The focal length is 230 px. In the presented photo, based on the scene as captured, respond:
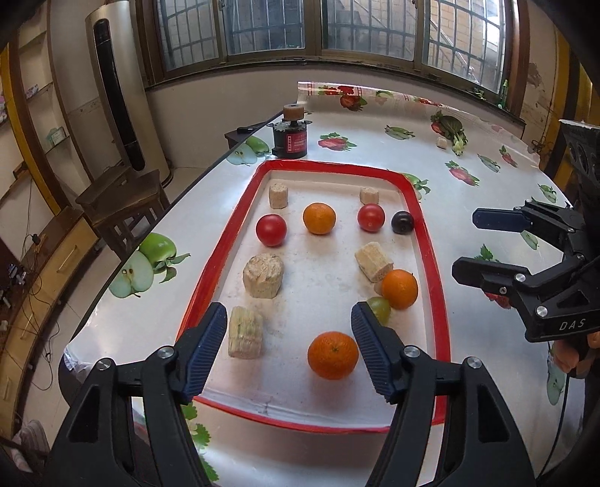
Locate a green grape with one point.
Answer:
[379,308]

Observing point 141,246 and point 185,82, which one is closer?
point 141,246

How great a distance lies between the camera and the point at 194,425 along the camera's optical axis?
0.412 ft

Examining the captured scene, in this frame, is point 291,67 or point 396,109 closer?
point 396,109

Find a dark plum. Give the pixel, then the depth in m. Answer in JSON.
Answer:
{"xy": [402, 222], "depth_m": 0.236}

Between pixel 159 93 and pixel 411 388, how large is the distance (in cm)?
213.1

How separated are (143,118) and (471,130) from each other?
6.465 feet

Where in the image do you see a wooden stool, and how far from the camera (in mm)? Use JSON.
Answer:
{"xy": [120, 198], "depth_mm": 864}

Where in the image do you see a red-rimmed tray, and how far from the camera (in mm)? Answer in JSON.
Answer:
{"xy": [431, 262], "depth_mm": 192}

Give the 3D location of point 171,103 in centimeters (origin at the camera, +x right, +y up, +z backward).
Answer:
(-93.9, 113.8, -142.5)

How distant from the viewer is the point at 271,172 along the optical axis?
1.058 ft

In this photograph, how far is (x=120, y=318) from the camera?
7.04 inches

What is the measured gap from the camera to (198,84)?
1.271 m

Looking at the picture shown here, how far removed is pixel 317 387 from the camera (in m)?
0.150

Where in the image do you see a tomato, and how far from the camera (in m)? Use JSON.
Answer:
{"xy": [271, 229], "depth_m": 0.229}

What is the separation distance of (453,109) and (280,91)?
3.595 feet

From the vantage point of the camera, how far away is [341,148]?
398mm

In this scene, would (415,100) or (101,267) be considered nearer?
(415,100)

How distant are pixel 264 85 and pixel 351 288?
1457 mm

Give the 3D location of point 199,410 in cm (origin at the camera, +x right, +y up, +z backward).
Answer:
(-6.8, -12.7, -13.6)

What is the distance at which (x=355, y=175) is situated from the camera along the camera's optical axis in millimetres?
303

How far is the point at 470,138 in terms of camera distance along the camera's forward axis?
18.08 inches
